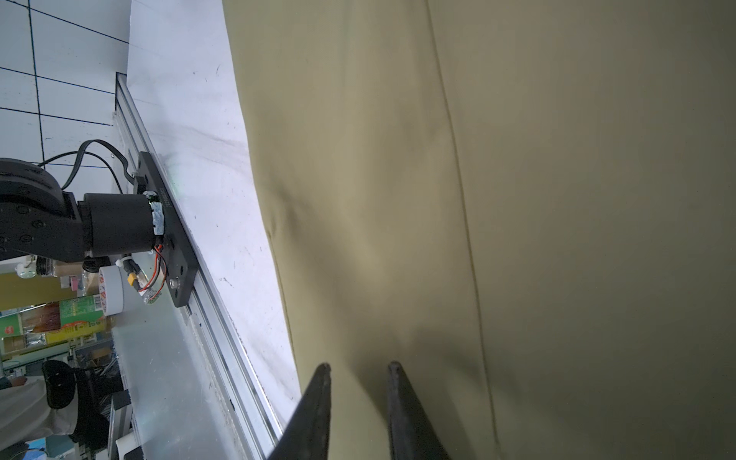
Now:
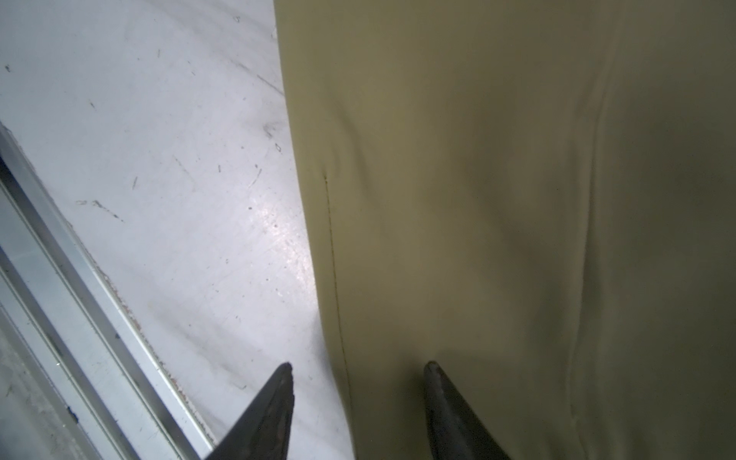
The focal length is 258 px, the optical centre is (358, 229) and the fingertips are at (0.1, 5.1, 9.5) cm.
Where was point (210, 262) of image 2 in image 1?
[265, 309]
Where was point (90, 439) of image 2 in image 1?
[239, 421]
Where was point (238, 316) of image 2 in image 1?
[282, 345]
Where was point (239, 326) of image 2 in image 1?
[283, 352]
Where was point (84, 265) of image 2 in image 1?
[225, 314]
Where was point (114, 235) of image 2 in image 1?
[231, 296]
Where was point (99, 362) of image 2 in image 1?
[237, 373]
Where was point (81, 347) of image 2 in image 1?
[230, 363]
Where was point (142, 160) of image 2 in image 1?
[235, 251]
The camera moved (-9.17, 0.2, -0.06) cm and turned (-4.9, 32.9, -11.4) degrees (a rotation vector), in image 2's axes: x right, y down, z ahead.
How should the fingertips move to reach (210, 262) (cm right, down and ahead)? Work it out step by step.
Match in image 1: (265, 309)
Lens distortion: small
Without the rotation = (265, 309) rotated by (4.9, -32.9, 11.4) degrees = (2, 272)
Parallax in x = 2 − 210 = -208 px
Pixels from centre = 2 − 358 = -356 px
Depth = (focal length × move right − pixels from centre × move ahead) / parallax = (258 × (-9.17) − (-356) × (-0.06)) / (-208) = (-2365.86 − 21.36) / (-208) = -2387.22 / (-208) = 11.5 cm
Right of the camera = (x − centre x) × depth / focal length = (210 − 358) × 11.5 / 258 = -6.6 cm
Down from the camera = (y − centre y) × depth / focal length = (262 − 229) × 11.5 / 258 = 1.5 cm
Offset = (right, down, depth) − fingertips = (-6.6, 1.5, 11.5) − (0.1, 5.1, 9.5) = (-6.7, -3.6, 2.0) cm
Would the fingertips close on that exact spot? no
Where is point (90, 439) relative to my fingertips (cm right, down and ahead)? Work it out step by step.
Match in image 1: (239, 421)
Lens distortion: small
Without the rotation = (239, 421) rotated by (4.9, -32.9, 11.4) degrees = (-98, 450)
Parallax in x = -98 − 90 = -188 px
Pixels from centre = -98 − 358 = -456 px
Depth = (focal length × move right − pixels from centre × move ahead) / parallax = (258 × (-9.17) − (-456) × (-0.06)) / (-188) = (-2365.86 − 27.36) / (-188) = -2393.22 / (-188) = 12.7 cm
Right of the camera ≈ -13.2 cm
Down from the camera ≈ 9.7 cm
Offset = (right, down, depth) − fingertips = (-13.2, 9.7, 12.7) − (0.1, 5.1, 9.5) = (-13.3, 4.6, 3.2) cm
Would the fingertips close on that exact spot? no
